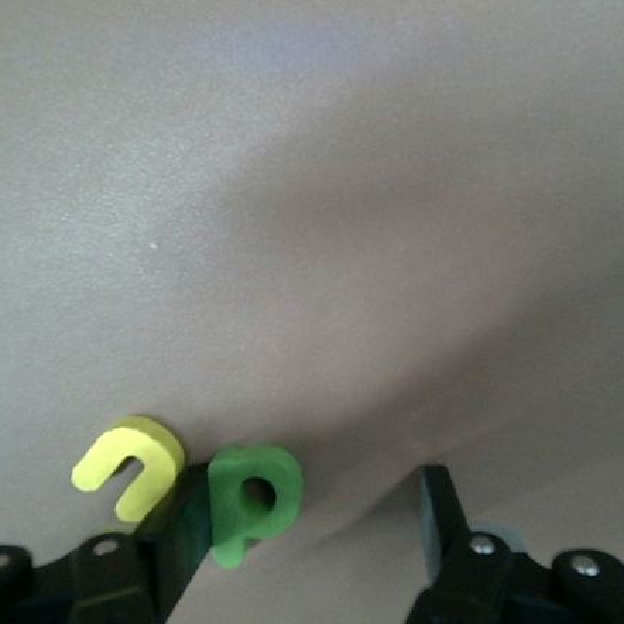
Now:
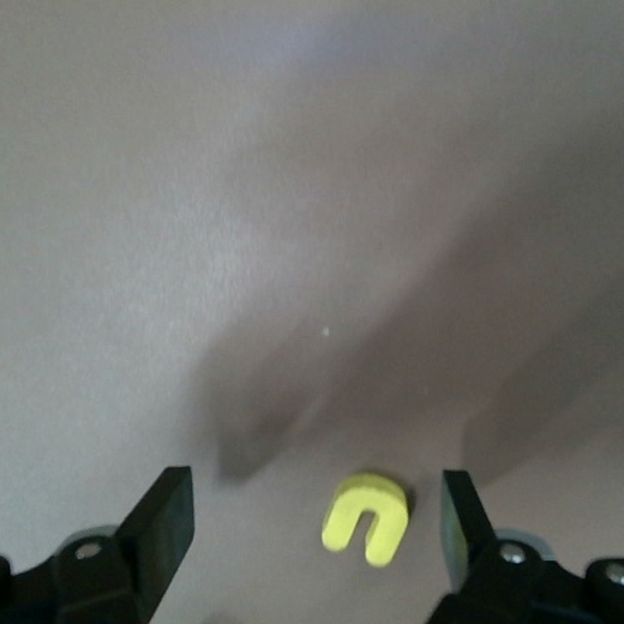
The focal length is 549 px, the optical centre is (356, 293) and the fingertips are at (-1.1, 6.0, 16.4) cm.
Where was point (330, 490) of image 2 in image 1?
[101, 425]
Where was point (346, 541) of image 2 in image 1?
[99, 484]
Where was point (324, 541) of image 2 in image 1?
[72, 479]
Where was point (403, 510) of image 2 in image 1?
[170, 467]
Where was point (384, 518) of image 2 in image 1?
[149, 469]
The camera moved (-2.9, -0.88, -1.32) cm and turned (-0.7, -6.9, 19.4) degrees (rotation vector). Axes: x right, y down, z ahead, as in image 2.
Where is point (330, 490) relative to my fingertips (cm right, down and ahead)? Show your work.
Same point in image 1: (101, 425)
Lens distortion: small
Corrected for the turn = (101, 425) rotated by (0.7, 6.9, -19.4) degrees = (231, 476)
Shift in x = 231 - 330 = -99 px
Pixels from centre = 231 - 356 = -125 px
Depth = (focal length * move right - pixels from centre * move ahead) / shift = (549 * (-2.9) - (-125) * (-1.32)) / (-99) = (-1592.1 - 165) / (-99) = -1757.1 / (-99) = 17.7 cm
Right of the camera = (x - centre x) * depth / focal length = (330 - 356) * 17.7 / 549 = -0.8 cm
Down from the camera = (y - centre y) * depth / focal length = (490 - 293) * 17.7 / 549 = 6.4 cm
Offset = (right, down, depth) - fingertips = (-0.8, 6.4, 17.7) - (-1.1, 6.0, 16.4) = (0.3, 0.4, 1.3) cm
Would the fingertips close on that exact spot? maybe
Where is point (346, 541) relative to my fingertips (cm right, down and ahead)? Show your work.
Same point in image 1: (99, 484)
Lens distortion: small
Corrected for the turn = (99, 484) rotated by (0.7, 6.9, -19.4) degrees = (247, 530)
Shift in x = 247 - 346 = -99 px
Pixels from centre = 247 - 356 = -109 px
Depth = (focal length * move right - pixels from centre * move ahead) / shift = (549 * (-2.9) - (-109) * (-1.32)) / (-99) = (-1592.1 - 143.88) / (-99) = -1735.98 / (-99) = 17.5 cm
Right of the camera = (x - centre x) * depth / focal length = (346 - 356) * 17.5 / 549 = -0.3 cm
Down from the camera = (y - centre y) * depth / focal length = (541 - 293) * 17.5 / 549 = 7.9 cm
Offset = (right, down, depth) - fingertips = (-0.3, 7.9, 17.5) - (-1.1, 6.0, 16.4) = (0.8, 1.9, 1.1) cm
Would the fingertips close on that exact spot? no
